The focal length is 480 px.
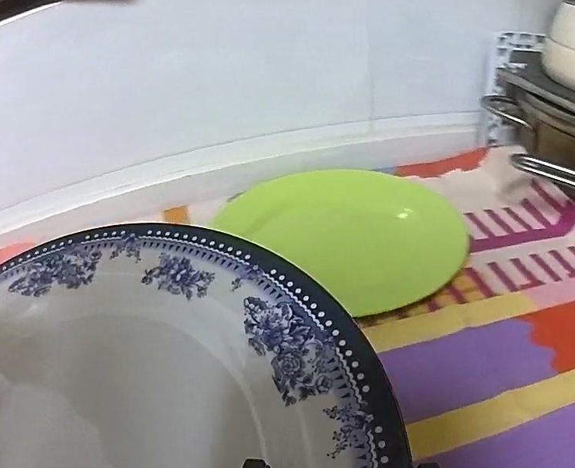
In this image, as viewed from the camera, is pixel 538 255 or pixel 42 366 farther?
pixel 538 255

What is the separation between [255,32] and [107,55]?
13.4 centimetres

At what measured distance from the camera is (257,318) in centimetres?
14.8

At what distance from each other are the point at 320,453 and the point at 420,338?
212 millimetres

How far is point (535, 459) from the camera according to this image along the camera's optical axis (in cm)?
21.8

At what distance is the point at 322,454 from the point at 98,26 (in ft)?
1.330

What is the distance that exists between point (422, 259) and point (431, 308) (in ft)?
0.149

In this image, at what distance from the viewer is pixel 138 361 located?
0.150 m

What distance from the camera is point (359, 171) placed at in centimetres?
47.2

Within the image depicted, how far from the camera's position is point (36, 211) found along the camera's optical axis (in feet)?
1.451

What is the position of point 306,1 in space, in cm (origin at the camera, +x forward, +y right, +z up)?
(41.7, 1.2, 22.2)

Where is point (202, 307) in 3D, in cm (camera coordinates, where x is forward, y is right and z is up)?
(15.8, -2.9, -2.4)

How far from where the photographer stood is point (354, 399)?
0.389 ft

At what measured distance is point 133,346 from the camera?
15.5 cm

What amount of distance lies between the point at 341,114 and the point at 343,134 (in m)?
0.022

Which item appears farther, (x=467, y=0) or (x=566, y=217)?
(x=467, y=0)

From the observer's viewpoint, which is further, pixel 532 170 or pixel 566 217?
pixel 566 217

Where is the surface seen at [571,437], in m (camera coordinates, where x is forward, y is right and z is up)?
(0.226, 0.166, -0.112)

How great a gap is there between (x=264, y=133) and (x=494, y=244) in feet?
0.800

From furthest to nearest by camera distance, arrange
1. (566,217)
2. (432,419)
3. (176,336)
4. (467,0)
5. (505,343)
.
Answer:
(467,0)
(566,217)
(505,343)
(432,419)
(176,336)

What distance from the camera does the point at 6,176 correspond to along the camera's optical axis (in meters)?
0.418

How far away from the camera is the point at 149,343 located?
0.154 meters

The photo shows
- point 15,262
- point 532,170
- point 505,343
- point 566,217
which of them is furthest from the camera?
point 566,217
